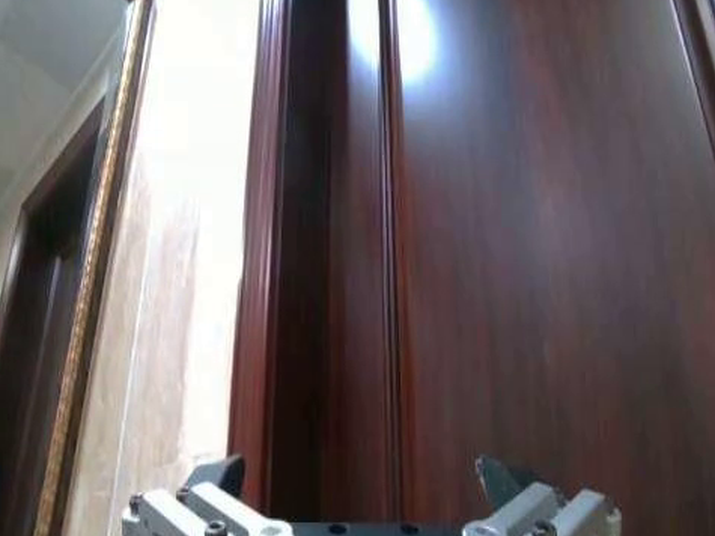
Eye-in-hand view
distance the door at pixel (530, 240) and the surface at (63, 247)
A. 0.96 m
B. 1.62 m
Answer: B
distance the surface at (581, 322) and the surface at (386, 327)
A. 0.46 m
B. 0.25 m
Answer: B
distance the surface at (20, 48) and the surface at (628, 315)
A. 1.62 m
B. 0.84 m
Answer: A
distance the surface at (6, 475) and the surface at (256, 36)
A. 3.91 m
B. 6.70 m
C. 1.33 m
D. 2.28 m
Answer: C
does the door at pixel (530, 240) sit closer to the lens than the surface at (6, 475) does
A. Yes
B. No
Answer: A
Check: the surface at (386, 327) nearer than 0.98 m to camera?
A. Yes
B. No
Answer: A
